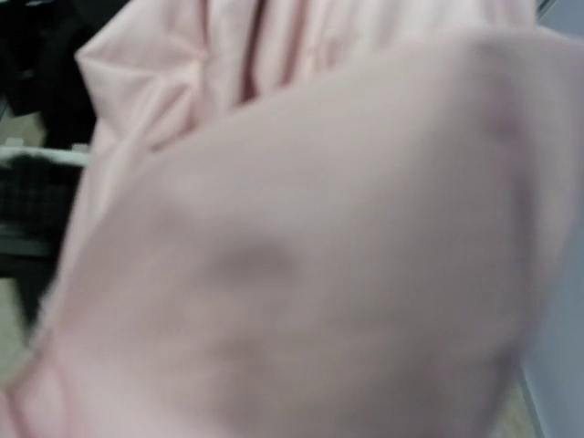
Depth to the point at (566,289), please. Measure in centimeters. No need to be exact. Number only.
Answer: 60
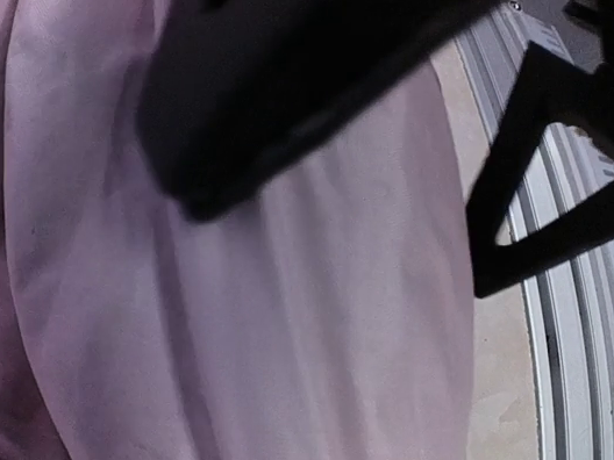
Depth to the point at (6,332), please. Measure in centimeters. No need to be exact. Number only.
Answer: 9
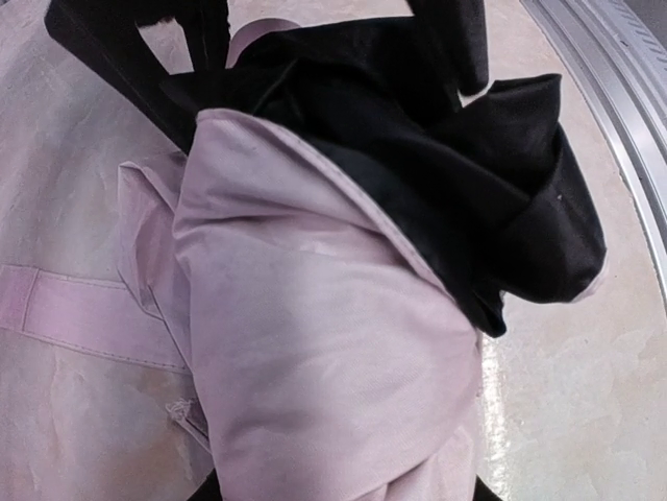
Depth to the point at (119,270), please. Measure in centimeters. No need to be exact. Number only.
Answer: 13
